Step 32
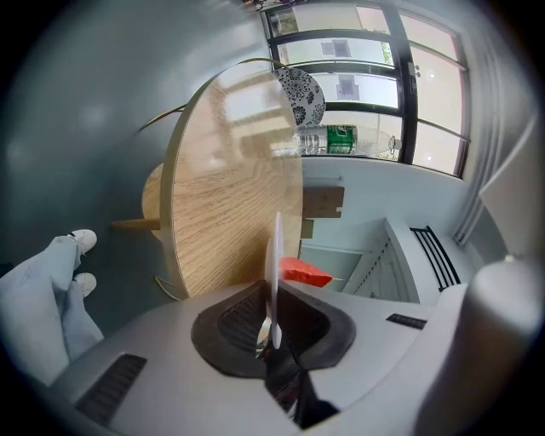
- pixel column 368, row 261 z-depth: 2.888 m.
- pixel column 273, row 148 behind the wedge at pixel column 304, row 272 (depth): 0.059 m.
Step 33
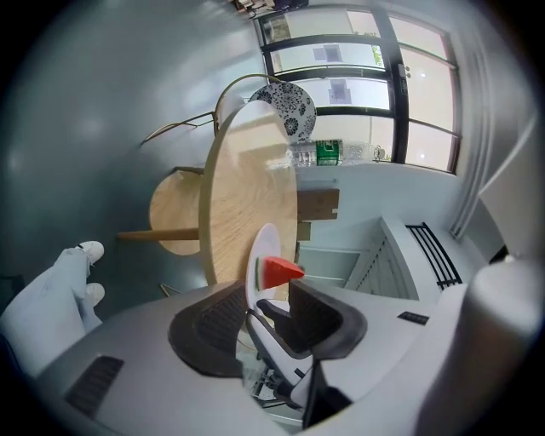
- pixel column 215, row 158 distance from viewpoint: 0.104 m.
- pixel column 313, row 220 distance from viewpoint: 2.665 m.
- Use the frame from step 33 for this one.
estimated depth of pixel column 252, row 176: 0.171 m.
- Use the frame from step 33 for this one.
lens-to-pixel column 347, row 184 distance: 2.230 m.
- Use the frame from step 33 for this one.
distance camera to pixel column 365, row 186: 2.121 m.
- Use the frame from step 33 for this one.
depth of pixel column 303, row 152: 0.361 m.
